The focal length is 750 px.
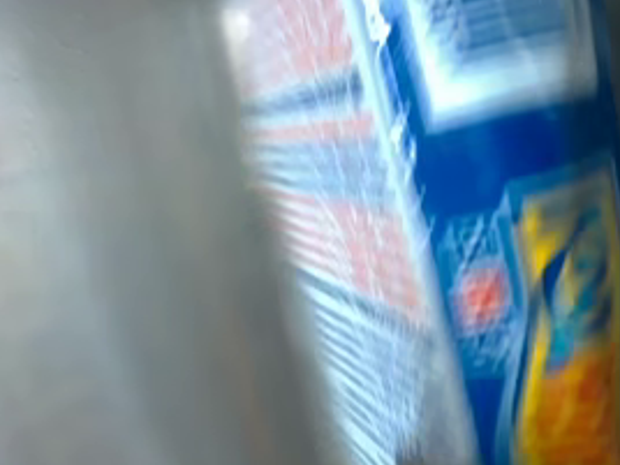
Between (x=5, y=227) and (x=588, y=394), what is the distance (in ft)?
0.491

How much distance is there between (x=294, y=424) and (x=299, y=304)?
0.103ft

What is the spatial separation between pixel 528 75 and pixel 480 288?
0.021m

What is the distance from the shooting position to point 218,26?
0.173 metres

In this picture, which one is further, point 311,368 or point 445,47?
point 311,368

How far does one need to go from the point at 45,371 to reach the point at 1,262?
29mm

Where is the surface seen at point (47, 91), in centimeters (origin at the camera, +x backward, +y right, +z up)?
(-17.8, -5.9, 3.2)

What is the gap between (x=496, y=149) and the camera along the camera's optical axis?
73mm

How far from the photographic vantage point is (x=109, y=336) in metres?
0.187

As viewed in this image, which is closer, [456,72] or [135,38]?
[456,72]

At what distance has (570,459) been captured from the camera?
0.247 feet

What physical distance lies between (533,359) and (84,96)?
0.134 metres

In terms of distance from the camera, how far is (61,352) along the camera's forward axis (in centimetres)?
18.9

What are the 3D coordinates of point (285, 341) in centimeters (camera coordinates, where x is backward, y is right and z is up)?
(-18.4, -0.5, -2.7)

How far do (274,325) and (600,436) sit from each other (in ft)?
0.376

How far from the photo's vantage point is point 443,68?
73 millimetres

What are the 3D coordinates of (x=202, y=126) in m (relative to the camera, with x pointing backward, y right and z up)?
(-0.177, -0.024, 0.024)

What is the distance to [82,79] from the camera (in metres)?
0.177

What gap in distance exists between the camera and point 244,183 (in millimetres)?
178

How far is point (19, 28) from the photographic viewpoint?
6.95 inches
